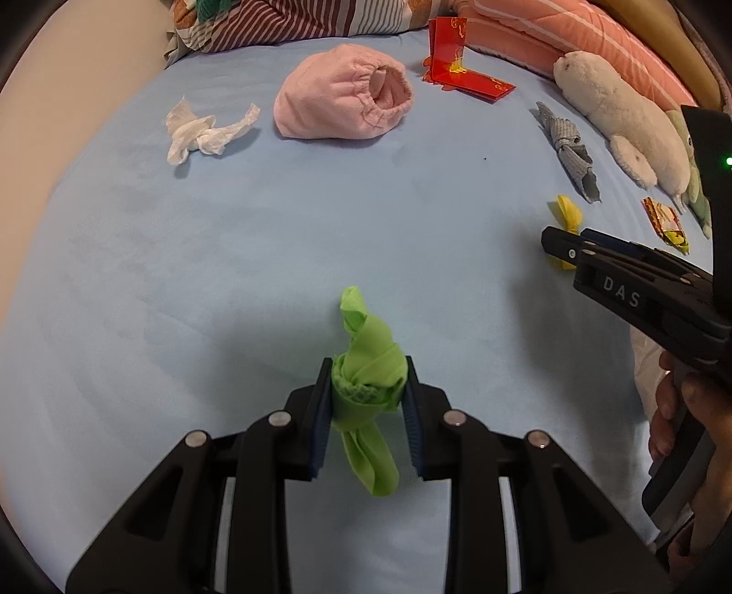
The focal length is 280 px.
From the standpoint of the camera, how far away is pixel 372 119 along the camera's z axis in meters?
0.177

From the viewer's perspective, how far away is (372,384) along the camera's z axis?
0.322 feet

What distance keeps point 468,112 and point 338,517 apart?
1.124 ft

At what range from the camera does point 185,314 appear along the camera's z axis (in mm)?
153

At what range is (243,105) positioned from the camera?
0.232m

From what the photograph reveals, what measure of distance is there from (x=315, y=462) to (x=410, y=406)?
0.038 m

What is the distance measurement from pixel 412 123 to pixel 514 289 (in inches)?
6.63

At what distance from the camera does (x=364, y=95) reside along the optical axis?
0.519ft

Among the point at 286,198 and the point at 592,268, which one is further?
the point at 286,198

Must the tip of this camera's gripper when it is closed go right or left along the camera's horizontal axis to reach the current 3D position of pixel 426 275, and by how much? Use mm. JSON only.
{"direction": "right", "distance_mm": 35}

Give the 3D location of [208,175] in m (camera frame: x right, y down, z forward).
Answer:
(-0.135, -0.103, 0.194)

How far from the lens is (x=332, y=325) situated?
0.498 ft

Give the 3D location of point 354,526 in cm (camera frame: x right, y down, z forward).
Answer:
(-0.7, 12.3, 11.3)

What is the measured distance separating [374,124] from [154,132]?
290mm

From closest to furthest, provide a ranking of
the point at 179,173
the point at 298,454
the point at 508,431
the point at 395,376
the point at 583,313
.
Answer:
the point at 298,454
the point at 395,376
the point at 508,431
the point at 583,313
the point at 179,173

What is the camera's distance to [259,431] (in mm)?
70

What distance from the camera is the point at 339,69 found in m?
0.141

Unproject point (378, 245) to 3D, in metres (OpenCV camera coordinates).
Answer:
(0.006, -0.032, 0.169)

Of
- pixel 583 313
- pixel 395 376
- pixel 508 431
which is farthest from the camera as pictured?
pixel 583 313

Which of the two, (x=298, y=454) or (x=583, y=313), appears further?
(x=583, y=313)

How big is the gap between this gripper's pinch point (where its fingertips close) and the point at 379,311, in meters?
0.036

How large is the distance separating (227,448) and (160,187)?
24.4 centimetres

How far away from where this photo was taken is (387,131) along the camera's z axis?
20.4 cm

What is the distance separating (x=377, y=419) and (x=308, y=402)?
5.8 centimetres

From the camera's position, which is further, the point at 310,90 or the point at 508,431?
the point at 310,90

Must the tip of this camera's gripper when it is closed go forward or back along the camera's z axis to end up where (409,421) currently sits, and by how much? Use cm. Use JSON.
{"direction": "back", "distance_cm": 4.0}

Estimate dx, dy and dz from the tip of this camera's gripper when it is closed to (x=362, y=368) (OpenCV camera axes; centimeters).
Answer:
(-0.2, -0.8, -3.0)
